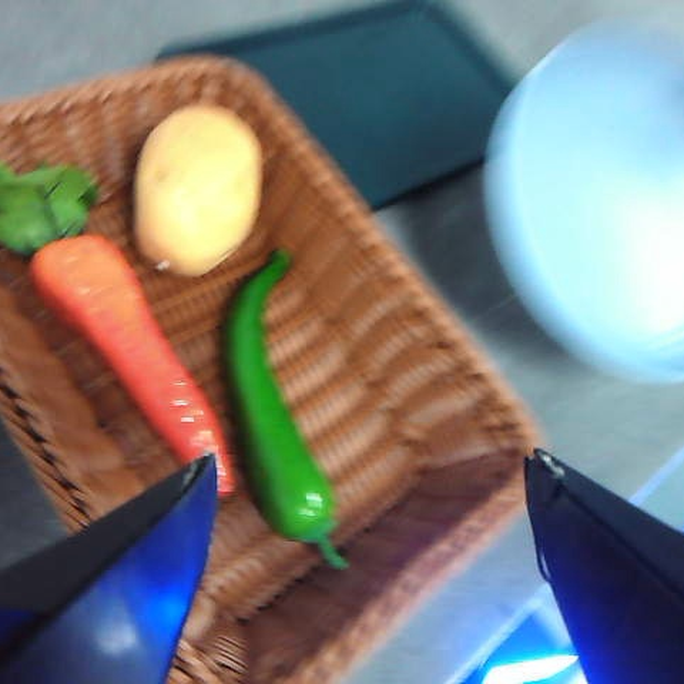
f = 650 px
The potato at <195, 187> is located 22 centimetres from the end effector's fingertips.
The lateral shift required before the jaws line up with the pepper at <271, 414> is 5 centimetres to the left.
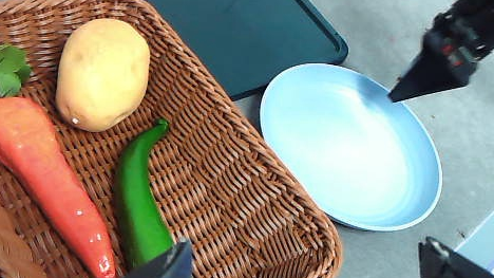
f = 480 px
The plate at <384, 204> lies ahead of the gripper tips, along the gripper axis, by 31 centimetres.
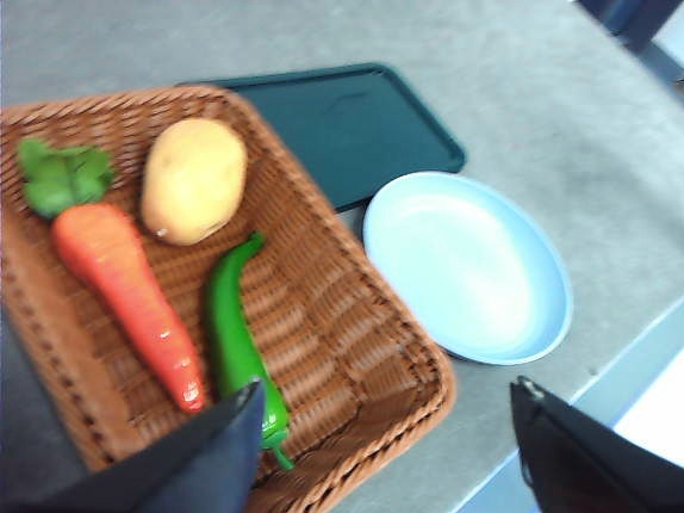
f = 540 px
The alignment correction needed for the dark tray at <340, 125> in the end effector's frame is 5 centimetres to the left and 3 centimetres up.
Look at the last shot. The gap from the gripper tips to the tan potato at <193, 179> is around 25 centimetres.
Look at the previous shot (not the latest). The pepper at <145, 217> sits 21 centimetres from the gripper's fingertips.
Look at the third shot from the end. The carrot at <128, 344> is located 19 centimetres from the end effector's fingertips.
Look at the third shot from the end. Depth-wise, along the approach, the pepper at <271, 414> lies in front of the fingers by 15 centimetres.
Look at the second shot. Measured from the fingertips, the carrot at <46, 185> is 23 centimetres away.
